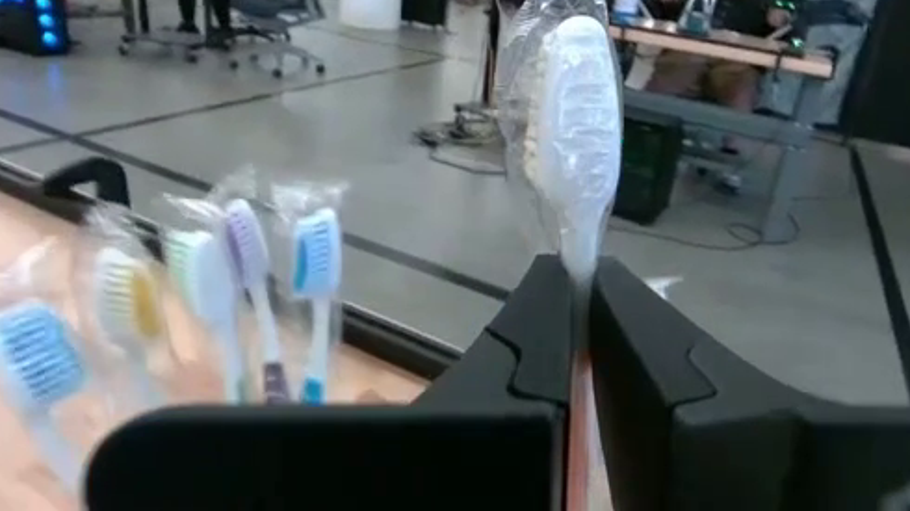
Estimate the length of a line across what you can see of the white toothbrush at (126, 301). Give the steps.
Physical span ≈ 3.9 cm
Endpoints: (122, 252), (134, 383)
Span in pixels = √((134 - 122)² + (383 - 252)²) = 132 px
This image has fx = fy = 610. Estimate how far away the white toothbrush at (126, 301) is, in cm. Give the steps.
Distance = focal length × physical span / span in pixels = 610 × 3.9 / 132 = 18.0 cm
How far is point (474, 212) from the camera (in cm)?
277.9
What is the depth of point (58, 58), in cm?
408.7
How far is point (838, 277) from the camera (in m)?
2.602
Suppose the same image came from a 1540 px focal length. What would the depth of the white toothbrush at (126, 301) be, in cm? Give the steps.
Distance = focal length × physical span / span in pixels = 1540 × 3.9 / 132 = 45.5 cm
